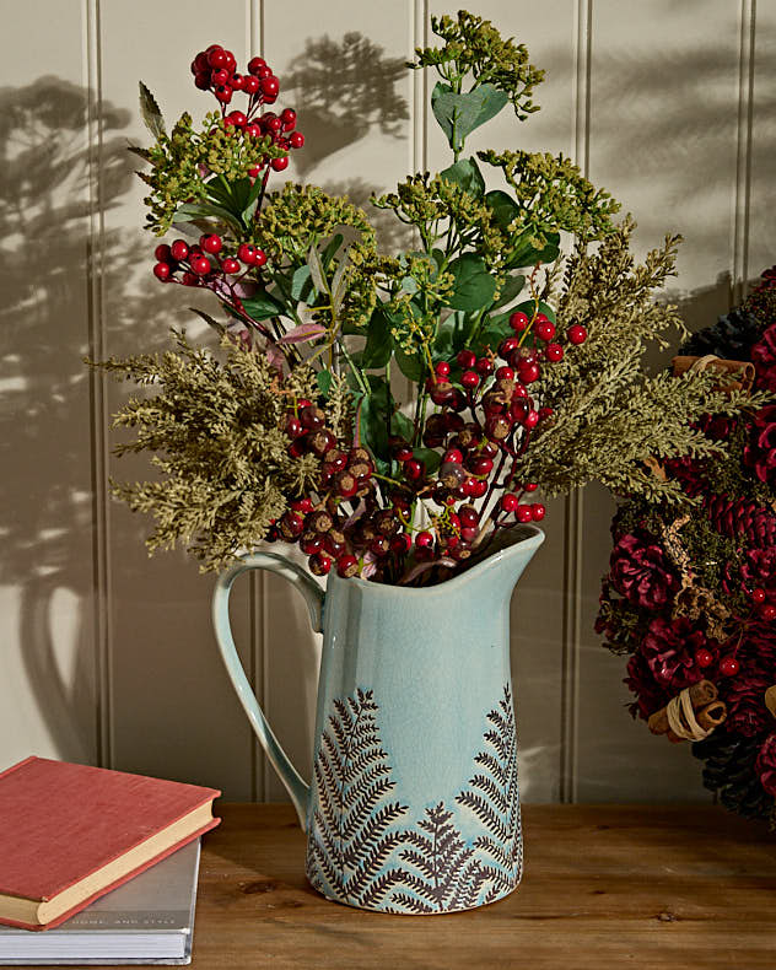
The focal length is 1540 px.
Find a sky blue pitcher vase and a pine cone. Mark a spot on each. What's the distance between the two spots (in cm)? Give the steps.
Sky blue pitcher vase: pixel (404, 736), depth ≈ 103.1 cm
Pine cone: pixel (734, 774), depth ≈ 112.7 cm
Offset in the image plane ≈ 24.7 cm
Depth offset = 112.7 - 103.1 = 9.6 cm
Straight-line distance = sqrt(offset in the image plane^2 + depth offset^2) = sqrt(24.7^2 + 9.6^2) = 26.5 cm
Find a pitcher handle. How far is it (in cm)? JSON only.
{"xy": [240, 673], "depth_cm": 110.7}
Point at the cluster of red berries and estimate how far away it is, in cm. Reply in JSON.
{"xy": [411, 481], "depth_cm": 101.5}
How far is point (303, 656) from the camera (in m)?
1.261
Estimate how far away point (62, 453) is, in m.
1.246
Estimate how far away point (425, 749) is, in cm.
103.1
